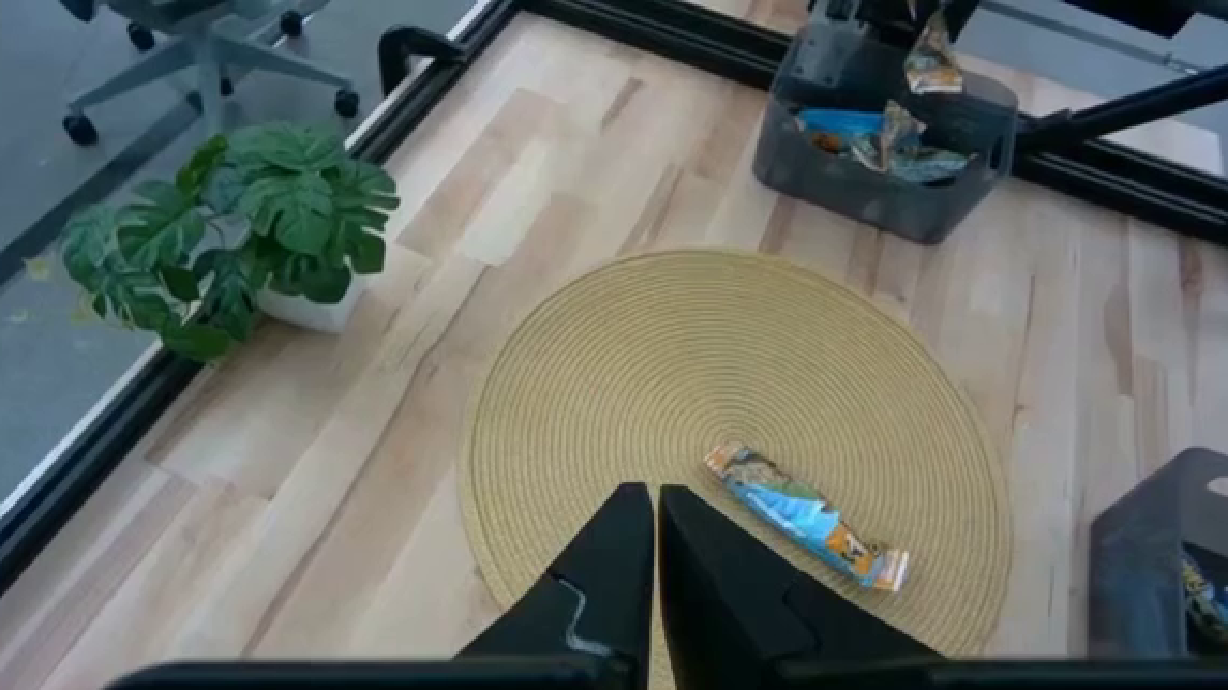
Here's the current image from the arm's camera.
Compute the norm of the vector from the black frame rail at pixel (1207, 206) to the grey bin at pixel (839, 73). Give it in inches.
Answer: about 14.3 inches
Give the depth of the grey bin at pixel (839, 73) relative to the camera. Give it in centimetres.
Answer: about 63.8 centimetres
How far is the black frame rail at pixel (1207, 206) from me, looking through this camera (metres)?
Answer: about 0.636 metres
